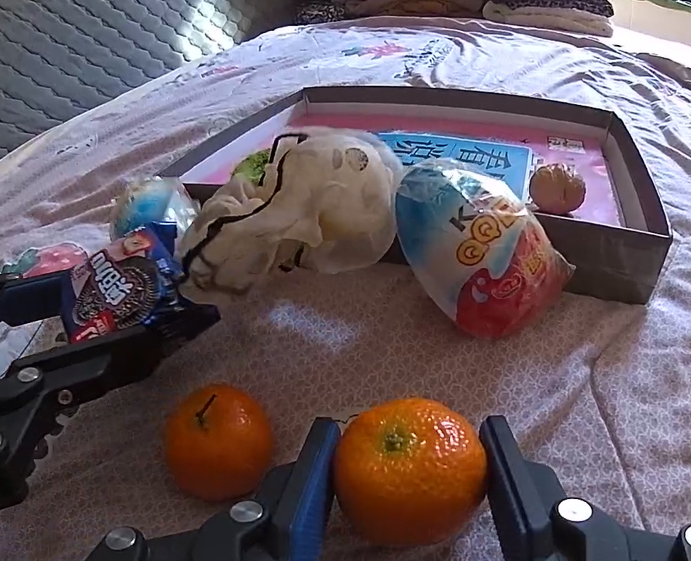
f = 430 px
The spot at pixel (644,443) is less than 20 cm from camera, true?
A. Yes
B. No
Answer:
A
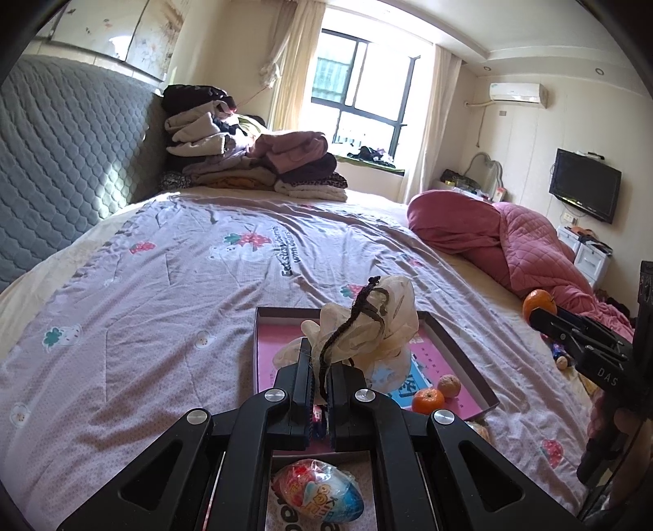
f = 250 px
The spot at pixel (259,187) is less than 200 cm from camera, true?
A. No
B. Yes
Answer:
B
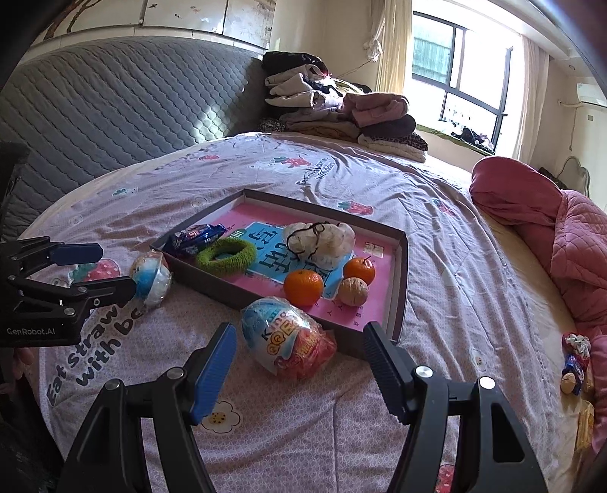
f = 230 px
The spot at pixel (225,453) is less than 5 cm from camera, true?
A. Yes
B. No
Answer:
B
